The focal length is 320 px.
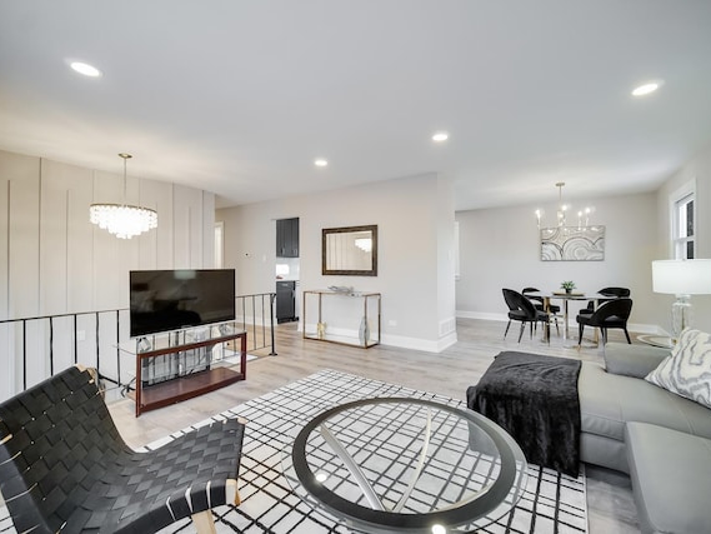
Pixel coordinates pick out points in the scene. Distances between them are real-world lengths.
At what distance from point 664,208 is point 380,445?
20.1 feet

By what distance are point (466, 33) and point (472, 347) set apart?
4.10 m

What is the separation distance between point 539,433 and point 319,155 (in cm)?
342

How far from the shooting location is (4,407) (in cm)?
122

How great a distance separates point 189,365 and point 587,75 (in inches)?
176

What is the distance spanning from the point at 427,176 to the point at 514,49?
2695 mm

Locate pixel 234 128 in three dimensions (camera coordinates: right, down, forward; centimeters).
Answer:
(-115, -132, 309)

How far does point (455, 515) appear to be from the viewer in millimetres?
1050

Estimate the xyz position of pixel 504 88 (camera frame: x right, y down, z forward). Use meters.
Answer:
(1.11, -1.32, 2.32)

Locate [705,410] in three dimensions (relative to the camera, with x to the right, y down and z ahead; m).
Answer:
(1.89, 0.77, 1.65)

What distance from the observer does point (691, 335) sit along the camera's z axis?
2.00 metres

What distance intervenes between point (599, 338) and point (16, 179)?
835cm

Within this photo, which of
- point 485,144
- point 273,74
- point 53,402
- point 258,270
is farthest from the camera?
point 258,270

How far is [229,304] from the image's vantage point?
13.0 ft

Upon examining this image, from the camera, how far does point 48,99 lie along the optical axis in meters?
2.58

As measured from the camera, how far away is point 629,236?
574cm

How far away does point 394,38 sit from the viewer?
183 cm

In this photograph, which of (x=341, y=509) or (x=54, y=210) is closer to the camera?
(x=341, y=509)

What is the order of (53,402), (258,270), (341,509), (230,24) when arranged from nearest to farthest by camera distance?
1. (341,509)
2. (53,402)
3. (230,24)
4. (258,270)

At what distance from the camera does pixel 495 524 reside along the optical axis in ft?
4.98

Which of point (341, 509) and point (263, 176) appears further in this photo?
point (263, 176)

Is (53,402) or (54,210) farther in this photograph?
(54,210)

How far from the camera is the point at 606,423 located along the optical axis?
171cm
